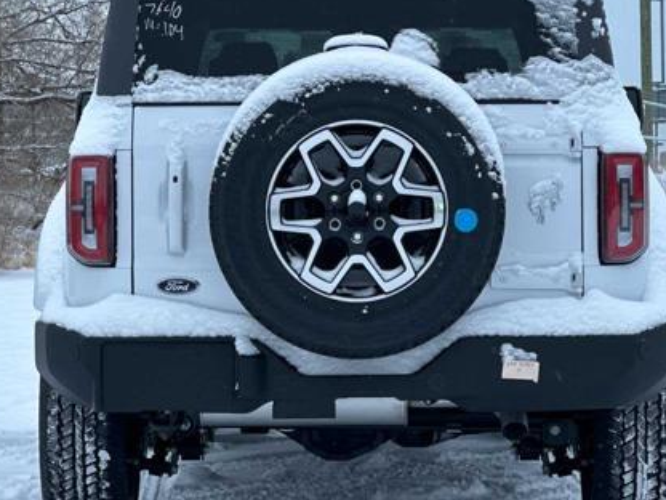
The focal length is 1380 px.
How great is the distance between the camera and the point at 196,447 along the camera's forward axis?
4485 millimetres

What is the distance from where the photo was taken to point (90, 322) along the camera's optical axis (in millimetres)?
3913

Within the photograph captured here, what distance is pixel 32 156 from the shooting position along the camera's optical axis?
52.1 ft

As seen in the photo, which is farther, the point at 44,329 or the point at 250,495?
the point at 250,495

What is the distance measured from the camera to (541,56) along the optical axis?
4.16m

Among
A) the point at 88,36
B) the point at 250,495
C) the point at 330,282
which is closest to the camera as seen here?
the point at 330,282

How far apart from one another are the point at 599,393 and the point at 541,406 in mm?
164

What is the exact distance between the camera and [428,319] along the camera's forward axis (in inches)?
145

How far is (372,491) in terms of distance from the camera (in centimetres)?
539

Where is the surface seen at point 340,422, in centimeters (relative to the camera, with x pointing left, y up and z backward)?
(-2, -50, -399)

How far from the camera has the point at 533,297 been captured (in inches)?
156

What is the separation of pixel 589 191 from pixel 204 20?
1299 millimetres

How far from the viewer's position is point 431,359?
3835 mm

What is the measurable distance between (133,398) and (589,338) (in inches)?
50.8

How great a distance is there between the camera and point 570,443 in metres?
4.26

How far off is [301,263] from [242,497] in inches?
71.4

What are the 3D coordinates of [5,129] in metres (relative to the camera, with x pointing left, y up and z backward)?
(3.78, 1.40, -15.95)

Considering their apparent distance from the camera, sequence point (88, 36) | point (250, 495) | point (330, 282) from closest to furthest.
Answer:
point (330, 282) < point (250, 495) < point (88, 36)

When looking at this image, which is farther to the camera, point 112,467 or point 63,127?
point 63,127

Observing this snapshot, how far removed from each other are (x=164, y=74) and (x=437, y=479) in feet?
7.35

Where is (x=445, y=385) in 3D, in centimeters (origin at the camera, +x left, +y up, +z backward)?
(-31, -38, -384)

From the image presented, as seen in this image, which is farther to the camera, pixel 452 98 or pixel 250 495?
pixel 250 495

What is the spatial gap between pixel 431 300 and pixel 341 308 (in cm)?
24
